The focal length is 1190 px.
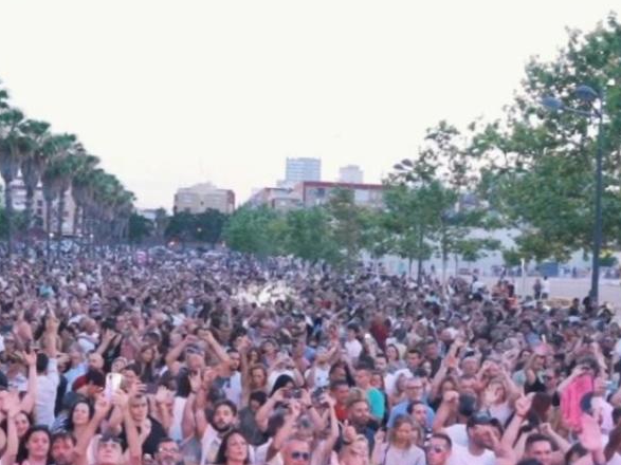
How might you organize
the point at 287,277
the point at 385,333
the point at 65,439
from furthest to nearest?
1. the point at 287,277
2. the point at 385,333
3. the point at 65,439

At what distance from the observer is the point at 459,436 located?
28.3 feet

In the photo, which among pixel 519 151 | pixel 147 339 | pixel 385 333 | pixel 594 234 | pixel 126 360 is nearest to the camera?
pixel 126 360

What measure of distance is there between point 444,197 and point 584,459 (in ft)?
124

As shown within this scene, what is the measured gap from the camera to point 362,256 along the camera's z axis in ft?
244

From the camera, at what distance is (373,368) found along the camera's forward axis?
42.1 feet

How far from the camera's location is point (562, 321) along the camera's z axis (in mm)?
23727

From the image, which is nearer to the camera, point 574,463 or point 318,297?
point 574,463

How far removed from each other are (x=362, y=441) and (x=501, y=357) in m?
7.32

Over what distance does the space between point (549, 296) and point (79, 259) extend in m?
30.5

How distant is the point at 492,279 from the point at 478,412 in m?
61.9

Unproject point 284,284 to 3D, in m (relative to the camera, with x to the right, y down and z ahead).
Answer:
(-1.38, 2.71, 61.70)

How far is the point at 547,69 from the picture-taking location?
3400 cm

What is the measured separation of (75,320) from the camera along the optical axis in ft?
62.1

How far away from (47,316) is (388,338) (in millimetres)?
5851

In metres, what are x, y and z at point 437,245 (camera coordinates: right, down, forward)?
(5.24, 0.56, 50.26)

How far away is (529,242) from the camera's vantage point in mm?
34342

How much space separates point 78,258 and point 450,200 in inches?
1191

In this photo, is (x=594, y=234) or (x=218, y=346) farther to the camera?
(x=594, y=234)

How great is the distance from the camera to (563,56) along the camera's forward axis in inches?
1339

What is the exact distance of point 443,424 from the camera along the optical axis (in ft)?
32.6

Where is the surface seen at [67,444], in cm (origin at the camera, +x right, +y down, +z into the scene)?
(-148, 130, 717)

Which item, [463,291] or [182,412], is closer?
[182,412]
